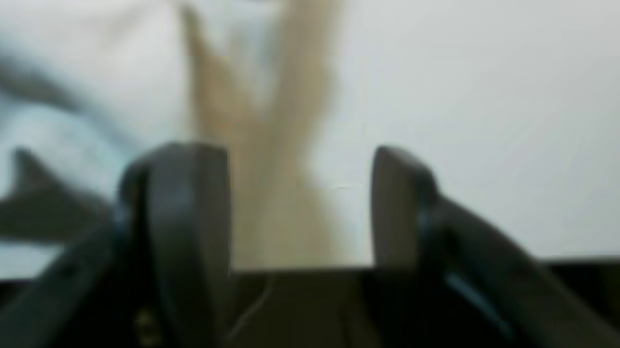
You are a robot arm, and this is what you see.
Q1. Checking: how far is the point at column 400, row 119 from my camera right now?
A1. ~18.1 centimeters.

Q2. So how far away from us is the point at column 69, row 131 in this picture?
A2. ~15.9 centimeters.

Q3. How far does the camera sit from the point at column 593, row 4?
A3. ~19.3 centimeters.

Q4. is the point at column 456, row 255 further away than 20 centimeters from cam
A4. No.

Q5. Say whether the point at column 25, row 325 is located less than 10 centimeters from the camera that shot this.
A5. Yes.

